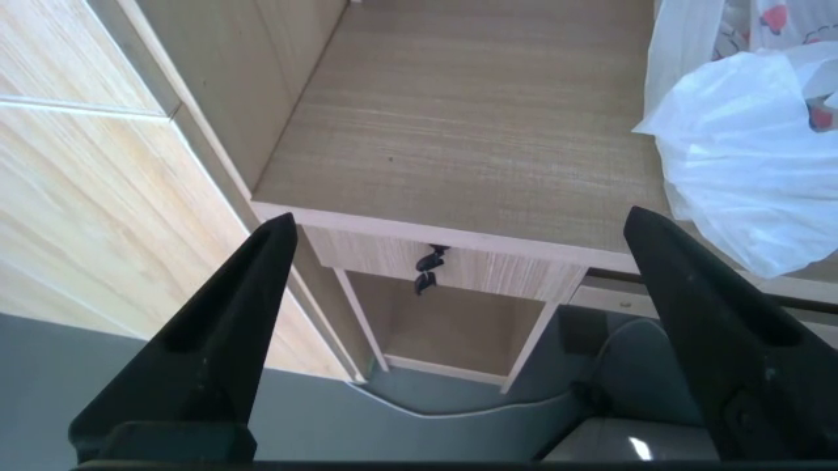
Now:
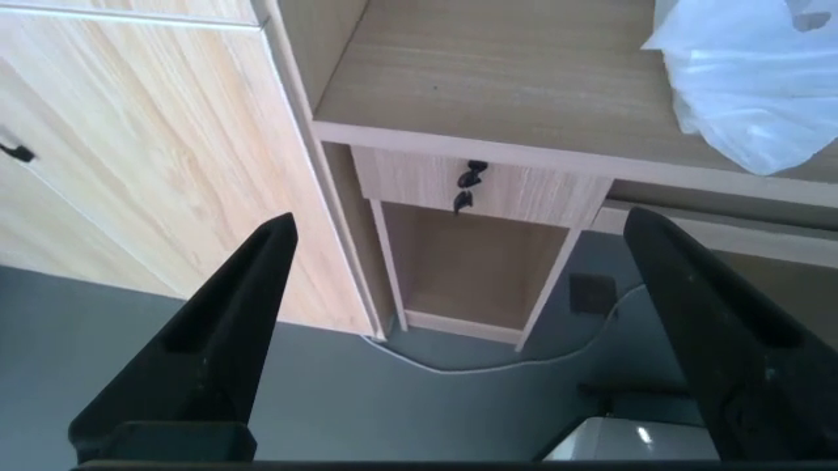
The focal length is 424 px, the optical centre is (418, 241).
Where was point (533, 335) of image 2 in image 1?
[519, 380]
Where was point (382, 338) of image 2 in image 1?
[363, 380]
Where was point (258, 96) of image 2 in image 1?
[183, 181]
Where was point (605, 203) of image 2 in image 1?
[583, 282]
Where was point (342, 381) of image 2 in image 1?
[319, 426]
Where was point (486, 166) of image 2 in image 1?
[449, 248]
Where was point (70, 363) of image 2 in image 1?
[32, 407]
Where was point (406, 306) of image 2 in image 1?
[385, 352]
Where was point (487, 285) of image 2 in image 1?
[470, 326]
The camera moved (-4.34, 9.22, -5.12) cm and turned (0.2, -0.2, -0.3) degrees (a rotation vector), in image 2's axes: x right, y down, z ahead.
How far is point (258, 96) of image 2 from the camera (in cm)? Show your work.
Same point in image 1: (183, 181)
Lens distortion: small
With the camera's turn undone = (183, 181) rotated by (-0.2, 0.2, 0.3) degrees = (185, 181)
Disparity in y = 181 - 96 = 85 px
Pixels from centre = 181 - 241 = -60 px
Depth = (focal length · move down - pixels from centre · move ahead) / disparity = (424 · 9.22 - (-60) · (-5.12)) / 85 = (3909.28 - 307.2) / 85 = 3602.08 / 85 = 42.4 cm
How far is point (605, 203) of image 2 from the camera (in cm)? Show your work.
Same point in image 1: (583, 282)
Lens distortion: small
With the camera's turn undone = (583, 282) rotated by (-0.2, 0.2, 0.3) degrees = (585, 284)
Disparity in y = 284 - 203 = 81 px
Pixels from centre = 284 - 241 = 43 px
Depth = (focal length · move down - pixels from centre · move ahead) / disparity = (424 · 9.22 - 43 · (-5.12)) / 81 = (3909.28 - (-220.16)) / 81 = 4129.44 / 81 = 51.0 cm
